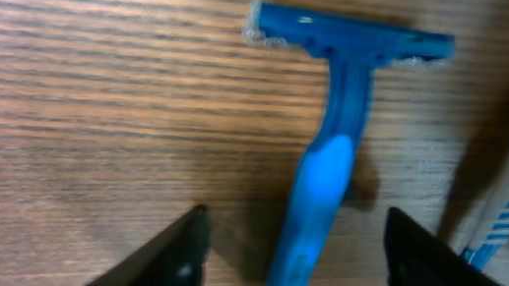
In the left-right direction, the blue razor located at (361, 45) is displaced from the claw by 1.4 centimetres to the right.
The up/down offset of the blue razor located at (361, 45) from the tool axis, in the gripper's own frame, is 5.5 centimetres up.
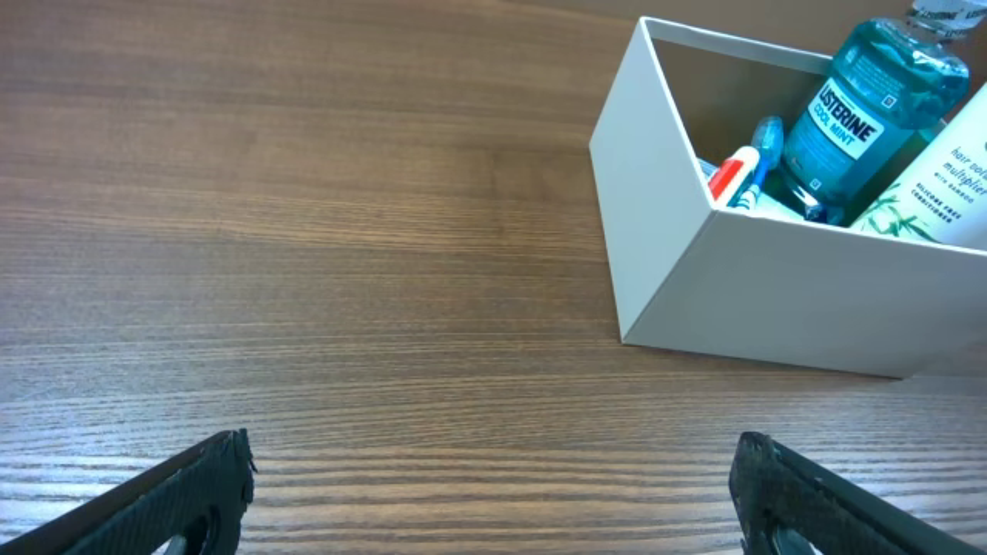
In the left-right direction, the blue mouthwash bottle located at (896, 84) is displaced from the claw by 22.9 centimetres to the right.
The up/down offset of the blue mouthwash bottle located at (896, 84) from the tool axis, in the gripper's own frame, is 4.8 centimetres up.
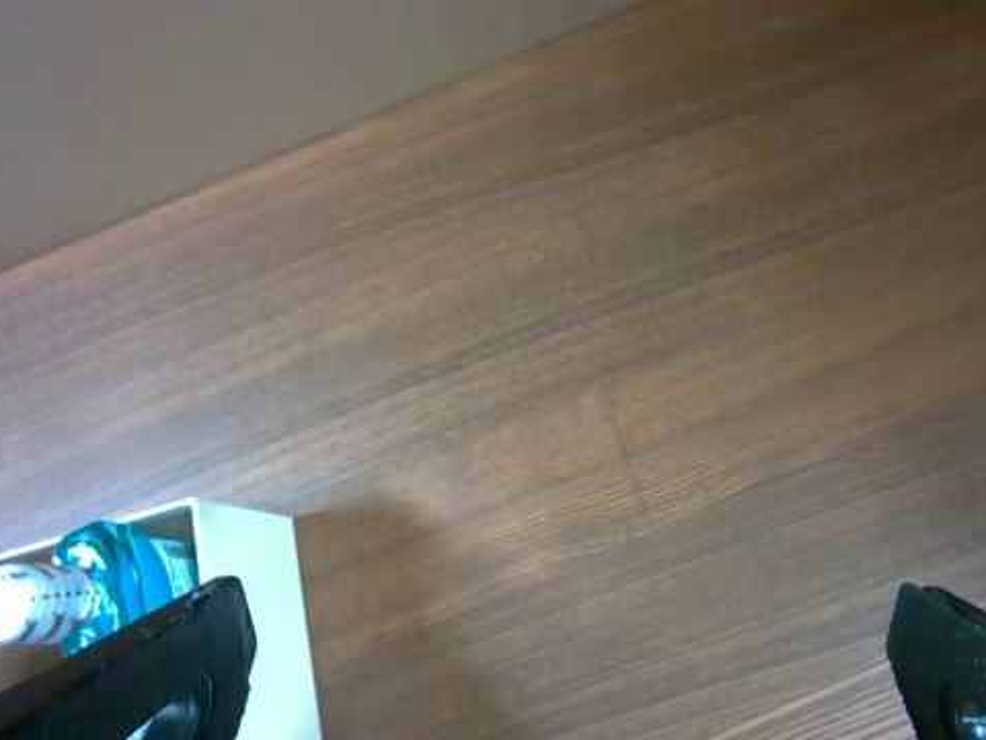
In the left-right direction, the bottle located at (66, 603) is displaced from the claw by 21.8 centimetres to the left.
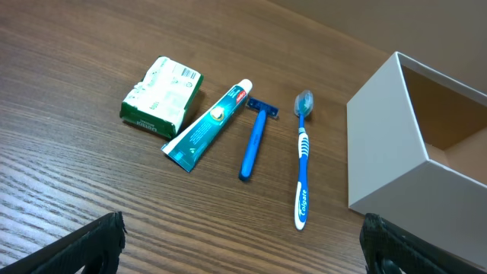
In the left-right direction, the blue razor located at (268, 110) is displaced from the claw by 3.0 centimetres to the right.
